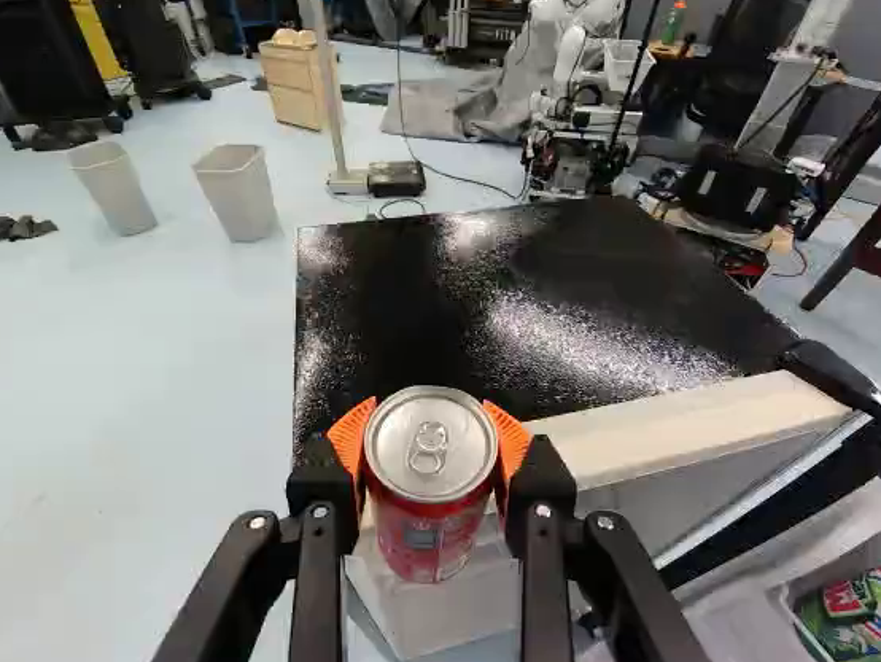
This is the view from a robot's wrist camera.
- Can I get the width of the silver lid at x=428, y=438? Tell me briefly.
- Just about 5.6 cm.
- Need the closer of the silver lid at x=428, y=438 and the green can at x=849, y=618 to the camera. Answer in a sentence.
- The silver lid is nearer.
